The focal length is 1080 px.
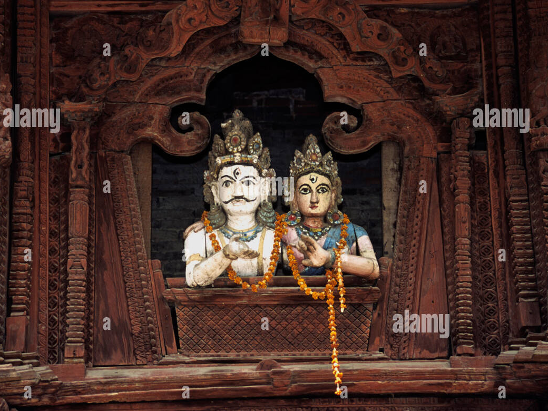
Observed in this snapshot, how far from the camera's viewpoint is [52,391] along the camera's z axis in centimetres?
701

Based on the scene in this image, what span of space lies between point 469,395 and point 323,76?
8.02ft

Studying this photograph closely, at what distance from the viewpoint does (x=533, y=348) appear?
22.7ft

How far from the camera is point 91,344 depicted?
24.2 feet

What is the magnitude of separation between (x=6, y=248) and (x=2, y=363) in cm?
79

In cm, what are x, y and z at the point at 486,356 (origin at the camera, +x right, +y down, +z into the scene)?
(141, 101, 722)

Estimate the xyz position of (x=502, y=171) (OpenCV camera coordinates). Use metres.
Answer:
(1.58, -0.24, 7.51)

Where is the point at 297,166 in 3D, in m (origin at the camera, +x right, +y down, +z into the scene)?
(0.17, -0.28, 7.78)

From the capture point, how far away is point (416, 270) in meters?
7.52

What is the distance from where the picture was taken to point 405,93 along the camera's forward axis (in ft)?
25.5

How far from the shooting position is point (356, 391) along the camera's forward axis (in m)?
7.13

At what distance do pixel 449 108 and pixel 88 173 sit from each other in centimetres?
255

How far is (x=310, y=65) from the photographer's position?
7.81 m

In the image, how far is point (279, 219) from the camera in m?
7.59

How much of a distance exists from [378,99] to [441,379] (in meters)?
2.04

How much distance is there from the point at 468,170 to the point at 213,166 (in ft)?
5.87

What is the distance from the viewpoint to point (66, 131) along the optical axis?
25.1 ft

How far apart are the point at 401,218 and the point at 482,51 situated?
1313 millimetres
